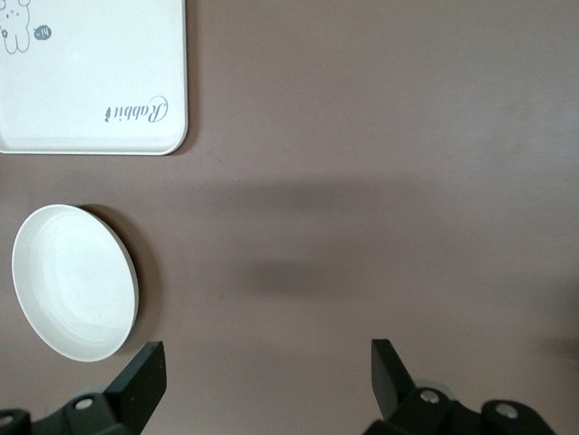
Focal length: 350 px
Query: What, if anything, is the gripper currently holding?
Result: Nothing
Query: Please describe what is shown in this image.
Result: The image shows a brownish-grey surface with a round white dish and part of a white, round-cornered tray bearing a printed animal drawing and lettering, while two black gripper fingers are visible at the bottom edge.
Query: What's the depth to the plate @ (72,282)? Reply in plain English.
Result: Looks like 448 mm.
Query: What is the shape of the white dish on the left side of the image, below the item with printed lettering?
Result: The white dish is round.
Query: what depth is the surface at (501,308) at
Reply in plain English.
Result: It's roughly 286 mm from the lens.
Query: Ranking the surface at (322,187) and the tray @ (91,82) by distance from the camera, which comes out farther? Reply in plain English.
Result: The tray @ (91,82), it's more distant.
